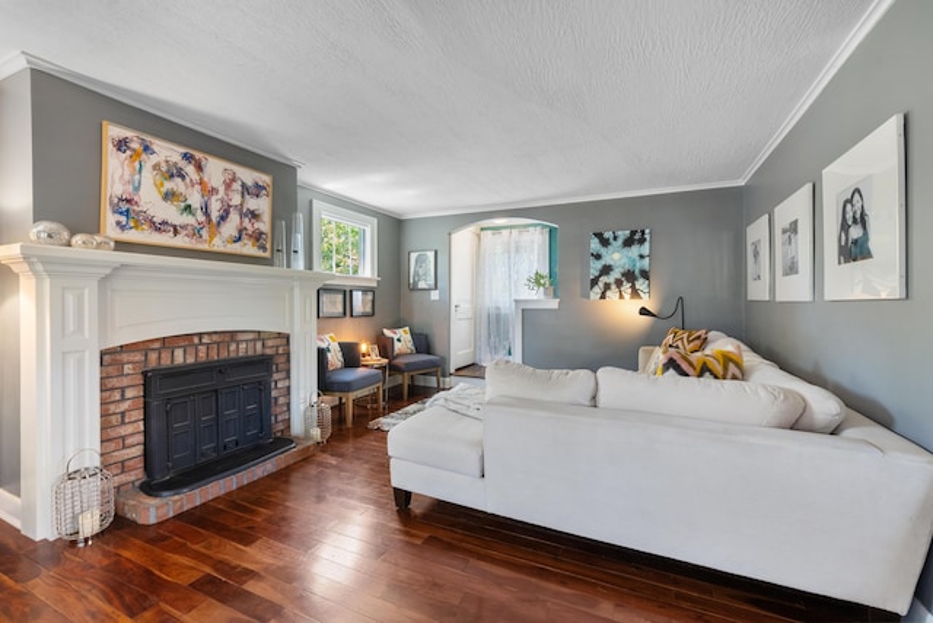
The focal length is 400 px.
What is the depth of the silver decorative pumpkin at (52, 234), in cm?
190.5
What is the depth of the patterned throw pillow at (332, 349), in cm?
409.4
